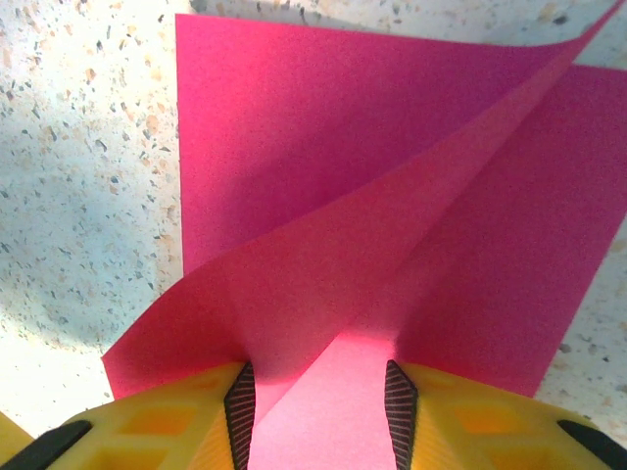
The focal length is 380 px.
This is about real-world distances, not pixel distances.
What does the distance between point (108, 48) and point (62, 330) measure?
0.393 ft

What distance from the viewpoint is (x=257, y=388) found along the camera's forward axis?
0.339 ft

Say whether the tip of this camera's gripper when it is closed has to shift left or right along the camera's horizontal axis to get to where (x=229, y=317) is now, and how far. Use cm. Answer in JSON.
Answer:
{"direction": "left", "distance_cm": 2.2}

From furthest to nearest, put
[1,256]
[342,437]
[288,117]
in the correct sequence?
[1,256], [342,437], [288,117]

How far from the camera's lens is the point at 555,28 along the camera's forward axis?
6.1cm

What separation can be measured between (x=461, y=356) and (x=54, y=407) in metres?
0.202

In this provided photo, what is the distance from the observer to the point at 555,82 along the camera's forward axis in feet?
0.206

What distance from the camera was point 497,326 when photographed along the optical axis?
8.0 cm

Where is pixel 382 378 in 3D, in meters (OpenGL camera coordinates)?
(0.017, -0.036, -0.097)

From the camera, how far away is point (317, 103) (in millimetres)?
80

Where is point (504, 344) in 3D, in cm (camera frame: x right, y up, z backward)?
(4.0, -2.2, -8.1)

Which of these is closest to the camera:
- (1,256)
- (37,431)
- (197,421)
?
(197,421)

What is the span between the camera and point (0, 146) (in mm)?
135

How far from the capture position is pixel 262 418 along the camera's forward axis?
0.116 metres

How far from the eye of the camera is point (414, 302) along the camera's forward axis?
86 mm

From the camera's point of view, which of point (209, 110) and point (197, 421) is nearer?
point (197, 421)

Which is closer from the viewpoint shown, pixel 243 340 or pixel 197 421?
pixel 197 421

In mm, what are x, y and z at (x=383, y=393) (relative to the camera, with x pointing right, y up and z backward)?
(18, -40, -99)

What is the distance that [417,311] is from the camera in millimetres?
86

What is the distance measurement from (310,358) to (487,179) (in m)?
0.059

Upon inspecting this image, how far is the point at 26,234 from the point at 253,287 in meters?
0.114

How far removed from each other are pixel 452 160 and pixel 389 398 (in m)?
0.056

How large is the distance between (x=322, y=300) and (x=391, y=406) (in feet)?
0.097

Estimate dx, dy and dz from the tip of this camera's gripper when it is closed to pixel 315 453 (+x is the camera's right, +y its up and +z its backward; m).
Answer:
(-0.001, -0.031, -0.023)

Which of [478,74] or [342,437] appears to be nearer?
[478,74]

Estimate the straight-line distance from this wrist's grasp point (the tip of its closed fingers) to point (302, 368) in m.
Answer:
0.007

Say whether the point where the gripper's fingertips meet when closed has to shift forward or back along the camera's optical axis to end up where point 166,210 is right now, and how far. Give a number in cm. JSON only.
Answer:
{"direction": "forward", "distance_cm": 1.8}
